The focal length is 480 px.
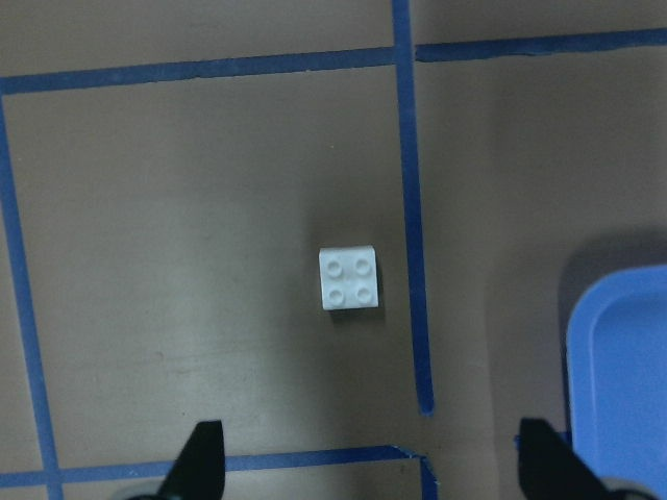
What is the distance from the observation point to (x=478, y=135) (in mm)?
286

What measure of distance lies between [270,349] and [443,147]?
0.534 feet

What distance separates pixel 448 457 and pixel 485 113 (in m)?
0.22

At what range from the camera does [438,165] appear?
0.29 meters

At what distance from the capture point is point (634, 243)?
29.2 centimetres

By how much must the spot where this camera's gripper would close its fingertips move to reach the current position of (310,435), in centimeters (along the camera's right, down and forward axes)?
(-2.9, 6.0, 14.9)

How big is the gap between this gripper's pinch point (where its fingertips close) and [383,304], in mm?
143

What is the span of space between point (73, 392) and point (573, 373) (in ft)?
0.99

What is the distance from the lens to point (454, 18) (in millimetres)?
277

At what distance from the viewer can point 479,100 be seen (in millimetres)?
283

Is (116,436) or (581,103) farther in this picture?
(116,436)

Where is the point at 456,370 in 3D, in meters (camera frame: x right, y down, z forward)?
(0.076, 0.074, 0.304)

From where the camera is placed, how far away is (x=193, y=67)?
11.02 inches

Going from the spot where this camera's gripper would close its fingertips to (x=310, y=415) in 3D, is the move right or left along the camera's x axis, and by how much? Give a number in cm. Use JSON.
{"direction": "left", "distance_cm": 2.9}

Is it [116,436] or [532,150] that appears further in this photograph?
[116,436]

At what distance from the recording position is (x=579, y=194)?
0.949 feet

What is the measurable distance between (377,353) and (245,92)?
0.18m

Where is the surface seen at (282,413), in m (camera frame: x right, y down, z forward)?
(-0.034, 0.103, 0.308)

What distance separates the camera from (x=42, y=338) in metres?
0.30

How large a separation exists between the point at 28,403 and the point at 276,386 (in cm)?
15.9

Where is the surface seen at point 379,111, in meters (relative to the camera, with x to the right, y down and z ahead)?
(0.026, -0.083, 0.285)

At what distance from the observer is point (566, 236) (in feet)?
0.96

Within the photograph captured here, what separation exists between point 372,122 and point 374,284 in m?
0.10

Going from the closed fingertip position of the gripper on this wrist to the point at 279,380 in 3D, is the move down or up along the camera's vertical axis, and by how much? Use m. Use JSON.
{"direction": "down", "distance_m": 0.024}

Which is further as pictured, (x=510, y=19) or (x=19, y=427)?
(x=19, y=427)
